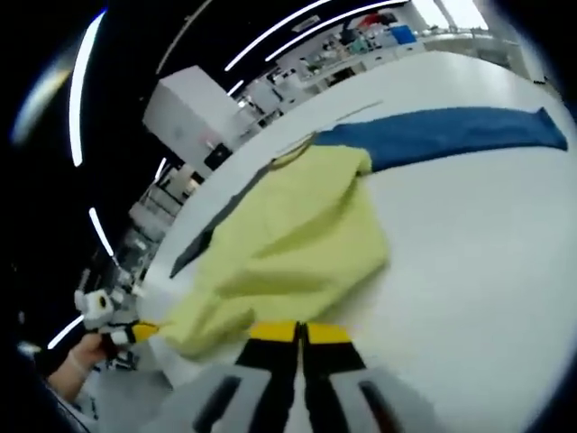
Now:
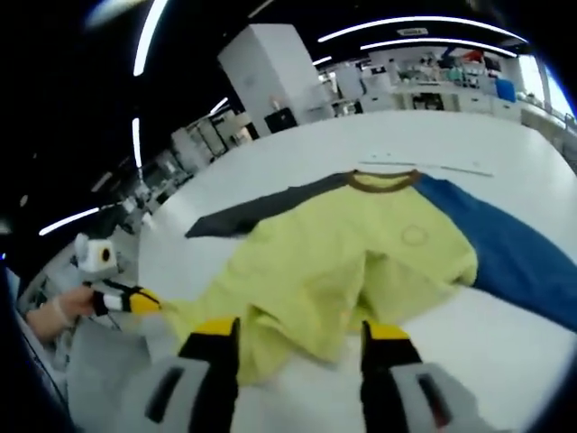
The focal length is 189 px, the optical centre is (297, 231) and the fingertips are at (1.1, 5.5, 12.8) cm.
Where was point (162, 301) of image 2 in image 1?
[159, 323]
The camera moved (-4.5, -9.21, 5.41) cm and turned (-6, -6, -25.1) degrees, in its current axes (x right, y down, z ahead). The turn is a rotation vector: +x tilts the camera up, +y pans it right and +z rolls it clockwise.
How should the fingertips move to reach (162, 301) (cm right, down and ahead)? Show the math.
Match in image 1: (159, 323)
Lens distortion: too large to triangulate
Depth by eye ≈ 22.7 cm
Right of the camera ≈ -21.2 cm
Down from the camera ≈ 11.0 cm
From the fingertips = (right, down, depth) - fingertips = (-21.2, 11.0, 22.7) - (1.1, 5.5, 12.8) = (-22.3, 5.5, 9.9) cm
Between the fingers? no
